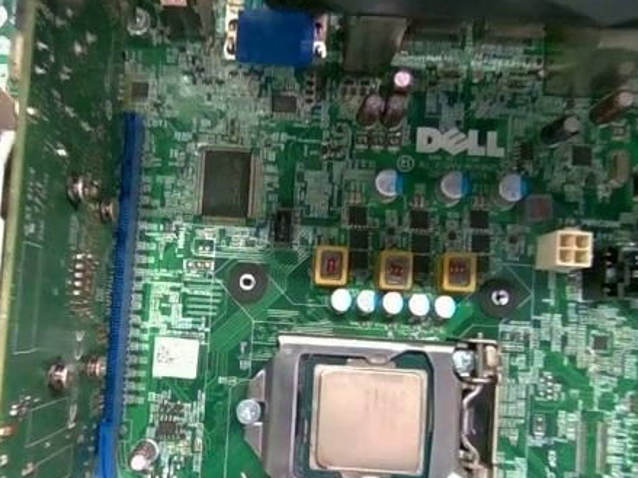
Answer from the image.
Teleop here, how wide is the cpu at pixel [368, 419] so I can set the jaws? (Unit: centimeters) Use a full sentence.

The real-world width of the cpu at pixel [368, 419] is close to 3.2 cm.

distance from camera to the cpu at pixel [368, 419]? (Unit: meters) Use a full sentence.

The cpu at pixel [368, 419] has a depth from the camera of 0.164 m.

